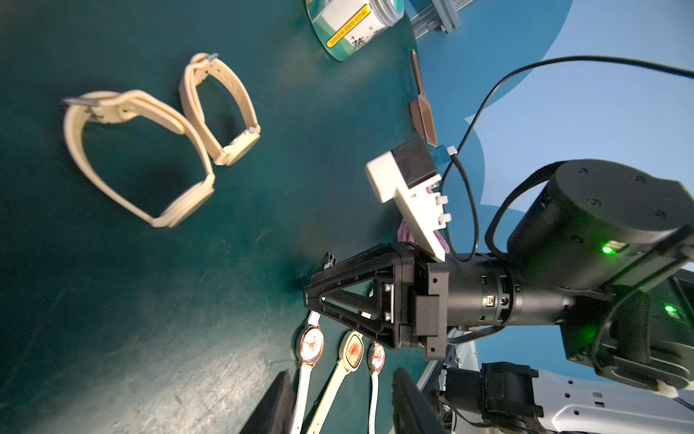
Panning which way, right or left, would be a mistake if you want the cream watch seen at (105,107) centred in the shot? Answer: right
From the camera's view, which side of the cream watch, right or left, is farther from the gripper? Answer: left
